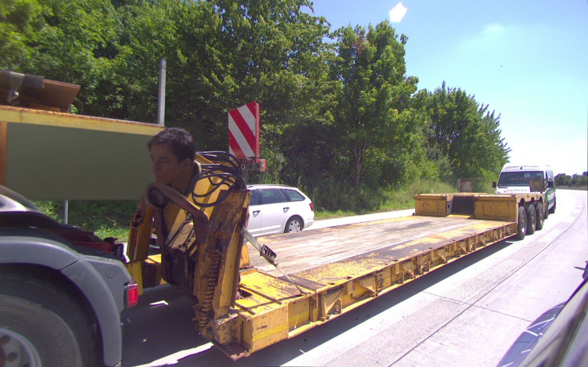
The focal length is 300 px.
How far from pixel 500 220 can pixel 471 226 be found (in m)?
1.96

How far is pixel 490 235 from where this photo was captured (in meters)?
6.25

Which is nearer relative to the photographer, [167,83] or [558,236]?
[167,83]

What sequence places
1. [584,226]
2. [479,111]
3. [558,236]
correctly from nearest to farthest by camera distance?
[558,236] → [584,226] → [479,111]

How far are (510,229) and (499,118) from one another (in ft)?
128

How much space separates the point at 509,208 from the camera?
8017 millimetres

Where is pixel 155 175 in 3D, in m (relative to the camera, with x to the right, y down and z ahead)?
(-0.86, -0.03, 1.94)

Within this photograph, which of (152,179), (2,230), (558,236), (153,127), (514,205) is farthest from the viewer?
(558,236)

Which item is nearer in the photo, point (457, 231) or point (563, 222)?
point (457, 231)

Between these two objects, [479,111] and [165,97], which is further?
[479,111]

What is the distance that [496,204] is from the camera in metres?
8.22

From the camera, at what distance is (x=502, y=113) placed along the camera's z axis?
38.3 meters

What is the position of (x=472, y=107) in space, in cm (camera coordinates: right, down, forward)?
(2091, -803, 3483)

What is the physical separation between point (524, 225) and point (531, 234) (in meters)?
0.66

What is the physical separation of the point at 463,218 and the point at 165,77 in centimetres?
841

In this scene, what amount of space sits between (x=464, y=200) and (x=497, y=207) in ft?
3.80

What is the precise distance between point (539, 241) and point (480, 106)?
129ft

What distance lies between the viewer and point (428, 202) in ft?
31.4

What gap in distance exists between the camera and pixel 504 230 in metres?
6.96

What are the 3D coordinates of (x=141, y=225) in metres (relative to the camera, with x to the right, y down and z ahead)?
(-1.86, 0.55, 3.80)

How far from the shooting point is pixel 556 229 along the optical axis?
31.6 ft

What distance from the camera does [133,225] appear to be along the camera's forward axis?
4044mm

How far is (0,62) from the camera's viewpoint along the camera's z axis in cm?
161
